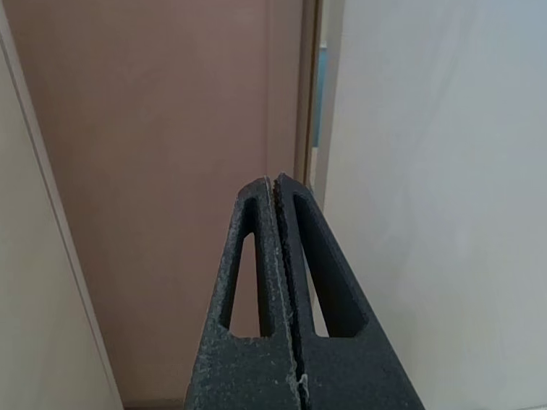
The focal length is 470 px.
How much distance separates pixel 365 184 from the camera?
20.51 inches

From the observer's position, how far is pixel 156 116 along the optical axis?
55.0 centimetres

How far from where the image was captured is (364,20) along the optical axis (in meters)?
0.423

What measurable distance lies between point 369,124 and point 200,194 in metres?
0.246

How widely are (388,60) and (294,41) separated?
0.388ft

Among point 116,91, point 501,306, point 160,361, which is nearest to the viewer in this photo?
point 116,91

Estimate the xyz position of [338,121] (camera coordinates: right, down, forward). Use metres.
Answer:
(0.063, -0.083, 0.474)

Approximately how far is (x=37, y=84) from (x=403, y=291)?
515mm

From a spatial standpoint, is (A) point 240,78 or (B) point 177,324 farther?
(B) point 177,324

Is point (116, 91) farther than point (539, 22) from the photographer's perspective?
Yes

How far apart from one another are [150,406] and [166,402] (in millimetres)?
32

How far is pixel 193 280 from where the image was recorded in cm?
70.1

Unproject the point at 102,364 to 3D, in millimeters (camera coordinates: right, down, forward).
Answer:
(-231, 215, 605)

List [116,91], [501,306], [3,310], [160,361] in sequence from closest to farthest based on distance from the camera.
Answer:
[3,310] < [116,91] < [501,306] < [160,361]

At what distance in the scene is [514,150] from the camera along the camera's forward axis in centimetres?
52.5

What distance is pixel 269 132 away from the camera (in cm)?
58.2

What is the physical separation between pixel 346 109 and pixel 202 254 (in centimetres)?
31.6

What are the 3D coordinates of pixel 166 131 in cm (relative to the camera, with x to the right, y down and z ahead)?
(-13.1, -8.9, 56.3)

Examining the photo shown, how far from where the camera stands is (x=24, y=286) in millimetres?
386

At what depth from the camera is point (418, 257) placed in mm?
595

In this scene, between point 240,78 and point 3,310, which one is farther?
point 240,78

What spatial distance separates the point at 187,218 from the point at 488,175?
0.371 meters

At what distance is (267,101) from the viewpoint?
22.09 inches
